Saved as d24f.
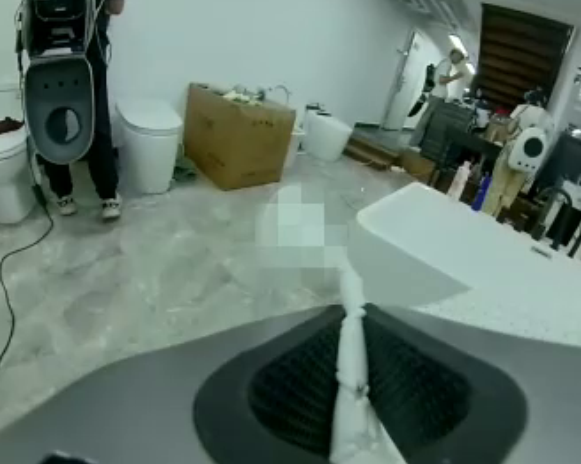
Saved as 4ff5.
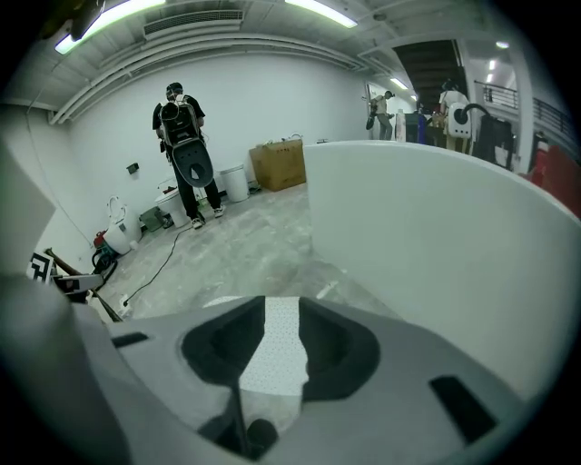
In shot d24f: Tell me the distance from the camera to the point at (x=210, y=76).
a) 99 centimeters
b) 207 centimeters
b) 207 centimeters
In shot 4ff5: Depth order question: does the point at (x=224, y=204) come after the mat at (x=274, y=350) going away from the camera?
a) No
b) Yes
b) Yes
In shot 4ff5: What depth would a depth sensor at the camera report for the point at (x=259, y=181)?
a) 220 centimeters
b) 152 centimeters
a) 220 centimeters
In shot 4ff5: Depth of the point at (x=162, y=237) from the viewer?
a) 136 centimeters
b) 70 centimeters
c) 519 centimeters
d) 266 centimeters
a) 136 centimeters
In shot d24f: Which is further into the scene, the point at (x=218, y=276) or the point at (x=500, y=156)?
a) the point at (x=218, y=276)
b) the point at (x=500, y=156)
b) the point at (x=500, y=156)
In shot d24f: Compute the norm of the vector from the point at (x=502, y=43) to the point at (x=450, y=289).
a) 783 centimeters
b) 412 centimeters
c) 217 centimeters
b) 412 centimeters
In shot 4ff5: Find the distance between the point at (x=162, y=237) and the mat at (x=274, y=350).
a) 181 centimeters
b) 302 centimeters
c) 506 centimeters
a) 181 centimeters
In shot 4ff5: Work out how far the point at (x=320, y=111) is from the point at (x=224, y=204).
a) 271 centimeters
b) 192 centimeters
a) 271 centimeters
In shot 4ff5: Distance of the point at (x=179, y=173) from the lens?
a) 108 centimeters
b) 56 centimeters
a) 108 centimeters
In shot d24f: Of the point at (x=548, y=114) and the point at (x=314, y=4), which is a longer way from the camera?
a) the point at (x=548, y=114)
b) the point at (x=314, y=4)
b) the point at (x=314, y=4)
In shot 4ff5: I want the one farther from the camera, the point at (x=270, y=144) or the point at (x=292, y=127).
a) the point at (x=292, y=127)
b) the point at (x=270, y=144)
a) the point at (x=292, y=127)
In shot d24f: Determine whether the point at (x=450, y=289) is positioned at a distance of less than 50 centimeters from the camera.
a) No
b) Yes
a) No
